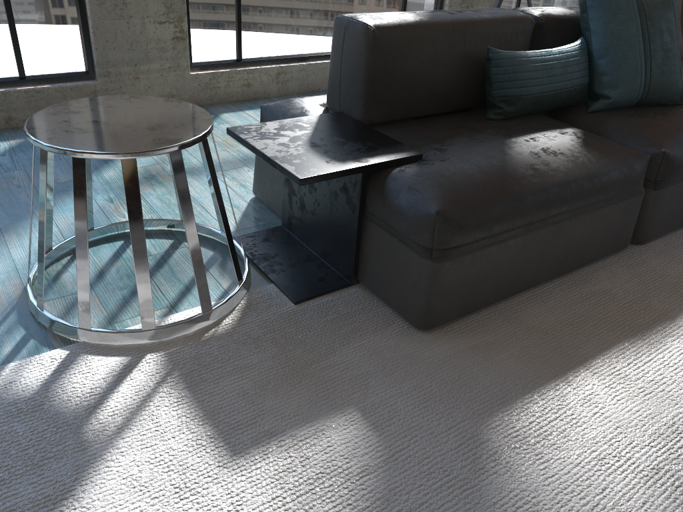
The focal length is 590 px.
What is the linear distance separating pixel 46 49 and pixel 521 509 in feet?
8.93

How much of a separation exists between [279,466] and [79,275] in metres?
0.67

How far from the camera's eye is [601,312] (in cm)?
175

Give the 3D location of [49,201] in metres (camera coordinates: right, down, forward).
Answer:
(-0.82, -0.15, 1.66)

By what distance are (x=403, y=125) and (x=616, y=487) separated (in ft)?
4.08

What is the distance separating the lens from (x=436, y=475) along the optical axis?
1197 mm

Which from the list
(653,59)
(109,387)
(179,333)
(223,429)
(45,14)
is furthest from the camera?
(45,14)

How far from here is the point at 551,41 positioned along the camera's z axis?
227cm

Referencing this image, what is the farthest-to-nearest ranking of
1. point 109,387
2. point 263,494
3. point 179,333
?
point 179,333 → point 109,387 → point 263,494

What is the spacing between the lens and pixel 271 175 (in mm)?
2086

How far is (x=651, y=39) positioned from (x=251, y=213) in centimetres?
161

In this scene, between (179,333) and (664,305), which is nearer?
(179,333)

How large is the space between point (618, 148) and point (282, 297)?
1.19 m

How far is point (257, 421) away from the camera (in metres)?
1.29

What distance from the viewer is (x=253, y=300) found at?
1682 mm

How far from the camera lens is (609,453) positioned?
129 cm

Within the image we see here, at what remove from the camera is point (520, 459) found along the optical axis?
125cm

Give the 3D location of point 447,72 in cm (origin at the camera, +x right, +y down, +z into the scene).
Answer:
(36, -62, 198)

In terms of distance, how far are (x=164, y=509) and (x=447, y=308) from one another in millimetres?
855

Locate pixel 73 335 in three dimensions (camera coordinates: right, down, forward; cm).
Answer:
(-67, 20, 148)

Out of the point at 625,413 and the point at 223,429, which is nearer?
the point at 223,429

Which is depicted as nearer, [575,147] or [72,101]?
[72,101]

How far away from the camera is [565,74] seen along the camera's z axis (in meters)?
2.11
